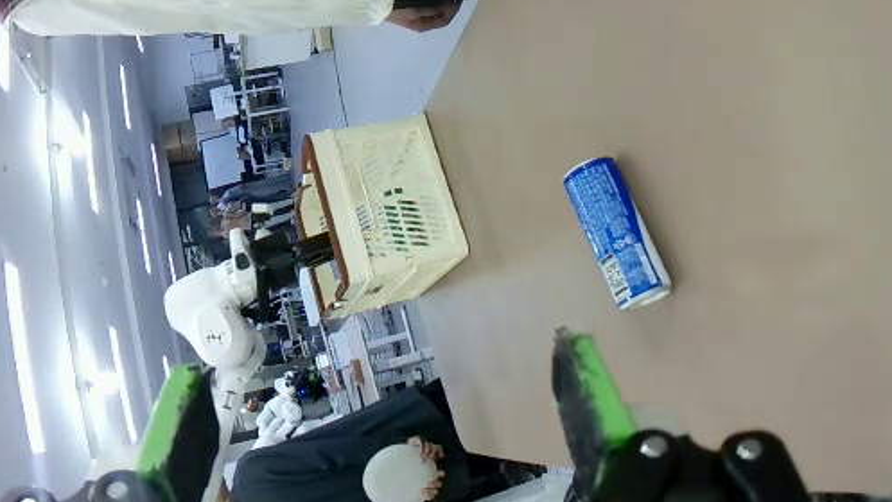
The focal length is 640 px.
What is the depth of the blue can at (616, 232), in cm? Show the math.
True size ≈ 5.0 cm
Edges: (590, 245), (641, 221)
Size in the image = √((641 − 590)² + (245 − 221)²) = 56 px
Depth = focal length × true size ÷ size in the image = 640 × 5.0 ÷ 56 = 57.1 cm
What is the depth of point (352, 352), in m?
3.543
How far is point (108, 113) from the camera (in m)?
4.781
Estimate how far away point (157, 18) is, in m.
0.744
